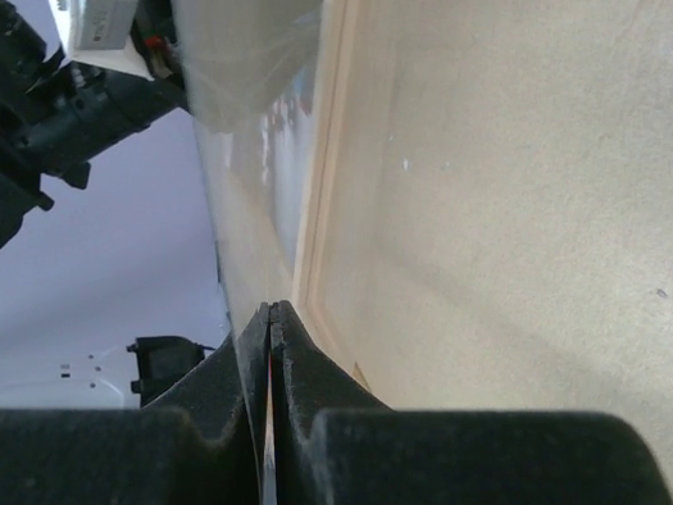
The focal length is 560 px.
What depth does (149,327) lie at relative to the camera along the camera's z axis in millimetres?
850

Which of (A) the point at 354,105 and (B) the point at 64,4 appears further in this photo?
(A) the point at 354,105

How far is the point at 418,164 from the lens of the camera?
290 millimetres

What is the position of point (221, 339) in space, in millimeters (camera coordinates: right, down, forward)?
(-193, 144, 909)

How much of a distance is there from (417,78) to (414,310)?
0.12 metres

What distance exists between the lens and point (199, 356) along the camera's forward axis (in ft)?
1.81

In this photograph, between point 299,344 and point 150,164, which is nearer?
point 299,344

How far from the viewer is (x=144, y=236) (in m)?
0.79

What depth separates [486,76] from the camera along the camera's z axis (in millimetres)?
235

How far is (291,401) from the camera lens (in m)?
0.08

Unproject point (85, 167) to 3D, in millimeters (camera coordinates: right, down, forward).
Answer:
(-169, -58, 358)

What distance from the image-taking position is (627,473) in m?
0.03

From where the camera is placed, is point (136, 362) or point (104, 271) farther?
point (104, 271)

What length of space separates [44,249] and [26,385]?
0.32 m

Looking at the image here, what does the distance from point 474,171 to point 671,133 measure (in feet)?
0.29

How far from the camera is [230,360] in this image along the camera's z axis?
9.7 cm

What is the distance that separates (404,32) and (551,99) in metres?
0.11
